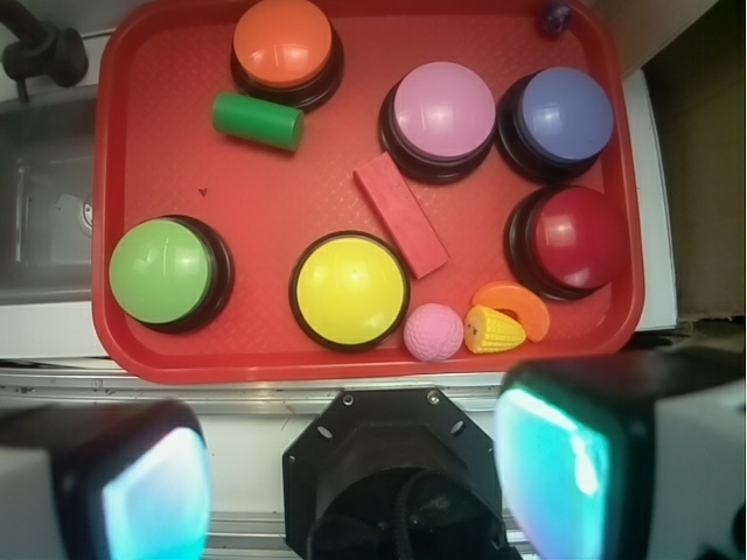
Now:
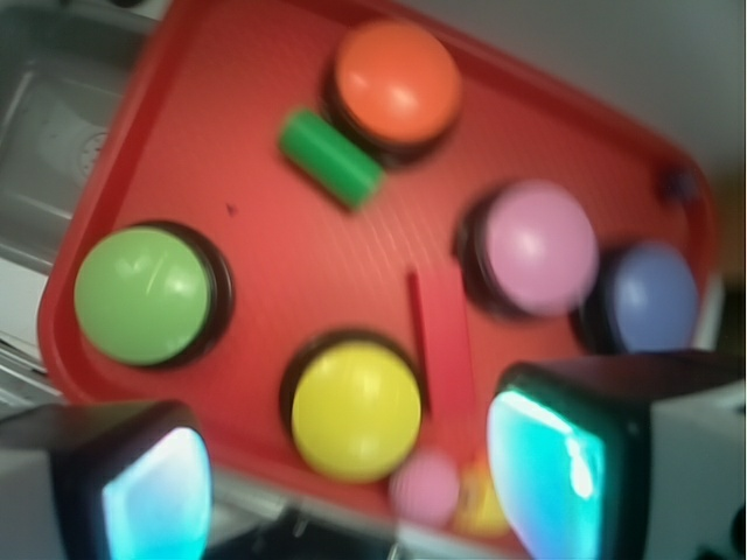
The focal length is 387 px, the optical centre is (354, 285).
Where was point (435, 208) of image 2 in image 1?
[357, 123]
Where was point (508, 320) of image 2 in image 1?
[453, 184]
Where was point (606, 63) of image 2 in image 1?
out of view
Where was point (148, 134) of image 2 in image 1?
[124, 164]
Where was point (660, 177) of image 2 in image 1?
[538, 20]
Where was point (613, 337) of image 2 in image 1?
[543, 158]
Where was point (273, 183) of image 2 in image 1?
[226, 159]
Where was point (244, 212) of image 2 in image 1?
[214, 189]
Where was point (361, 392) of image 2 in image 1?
[346, 275]
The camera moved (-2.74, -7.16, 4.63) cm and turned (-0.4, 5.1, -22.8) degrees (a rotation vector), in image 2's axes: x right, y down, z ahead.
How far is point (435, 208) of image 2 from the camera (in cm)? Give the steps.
Same point in image 1: (357, 123)
Lens distortion: small
Without the rotation = (357, 123) rotated by (0.4, -5.1, 22.8) degrees = (386, 128)
Parallax in y = 128 − 208 = -80 px
Pixels from centre = 128 − 285 = -157 px
Depth = (focal length × move down − pixels from centre × move ahead) ÷ parallax = (387 × (-7.16) − (-157) × 4.63) ÷ (-80) = (-2770.92 − (-726.91)) ÷ (-80) = -2044.01 ÷ (-80) = 25.6 cm
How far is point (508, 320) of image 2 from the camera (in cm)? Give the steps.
Same point in image 1: (453, 184)
Lens distortion: small
Without the rotation = (453, 184) rotated by (0.4, -5.1, 22.8) degrees = (449, 222)
Parallax in y = 222 − 320 = -98 px
Pixels from centre = 222 − 285 = -63 px
Depth = (focal length × move down − pixels from centre × move ahead) ÷ parallax = (387 × (-7.16) − (-63) × 4.63) ÷ (-98) = (-2770.92 − (-291.69)) ÷ (-98) = -2479.23 ÷ (-98) = 25.3 cm
